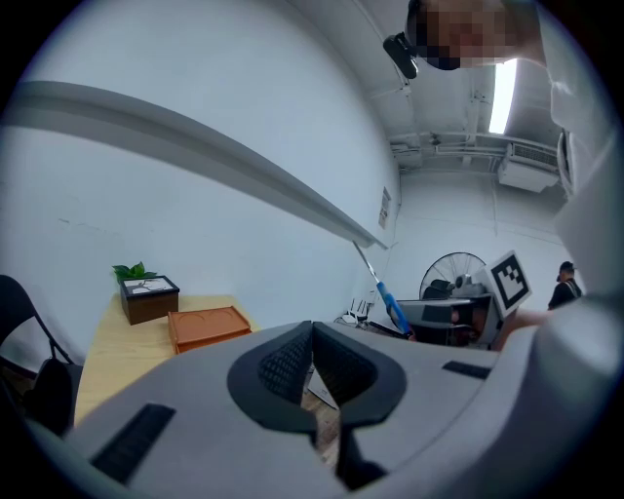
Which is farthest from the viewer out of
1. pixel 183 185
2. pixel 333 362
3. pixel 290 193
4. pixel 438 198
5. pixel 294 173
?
pixel 438 198

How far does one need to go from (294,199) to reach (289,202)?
2.26 inches

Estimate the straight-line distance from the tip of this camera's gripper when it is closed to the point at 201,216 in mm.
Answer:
771

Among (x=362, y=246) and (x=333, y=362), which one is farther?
(x=362, y=246)

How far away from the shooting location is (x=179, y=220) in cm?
54.0

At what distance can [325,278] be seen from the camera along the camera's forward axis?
1.455 meters

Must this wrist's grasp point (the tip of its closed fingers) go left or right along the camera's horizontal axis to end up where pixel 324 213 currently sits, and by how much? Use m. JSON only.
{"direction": "right", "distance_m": 0.097}

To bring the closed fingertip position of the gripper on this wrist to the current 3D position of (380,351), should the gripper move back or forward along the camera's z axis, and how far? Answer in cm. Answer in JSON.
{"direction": "back", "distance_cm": 4.8}

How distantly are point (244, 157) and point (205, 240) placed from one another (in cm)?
46.8

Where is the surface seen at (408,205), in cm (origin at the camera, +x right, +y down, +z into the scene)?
(196.6, -91.6, 263.8)

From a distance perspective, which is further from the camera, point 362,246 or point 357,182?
point 362,246

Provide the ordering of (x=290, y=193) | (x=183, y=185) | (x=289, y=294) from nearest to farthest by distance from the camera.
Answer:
(x=183, y=185)
(x=290, y=193)
(x=289, y=294)

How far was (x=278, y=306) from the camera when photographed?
1.075 meters

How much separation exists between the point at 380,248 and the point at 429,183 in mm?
1796

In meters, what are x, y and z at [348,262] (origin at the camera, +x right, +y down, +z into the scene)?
(0.442, 0.158, 1.751)

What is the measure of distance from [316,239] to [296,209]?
1.080ft

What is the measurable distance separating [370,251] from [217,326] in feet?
7.117

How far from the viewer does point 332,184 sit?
1.064m

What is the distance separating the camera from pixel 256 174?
2.516ft

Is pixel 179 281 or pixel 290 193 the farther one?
pixel 290 193

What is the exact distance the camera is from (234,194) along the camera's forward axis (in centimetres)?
70.3

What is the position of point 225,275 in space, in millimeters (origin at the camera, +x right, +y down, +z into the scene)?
(-488, 145, 754)

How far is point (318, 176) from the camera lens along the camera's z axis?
93.2 centimetres

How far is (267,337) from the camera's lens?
0.284ft

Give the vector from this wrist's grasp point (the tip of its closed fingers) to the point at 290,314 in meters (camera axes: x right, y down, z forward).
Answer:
(-0.196, 0.497, 1.071)

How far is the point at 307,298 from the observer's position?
4.309 feet

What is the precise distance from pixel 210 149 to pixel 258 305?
0.973m
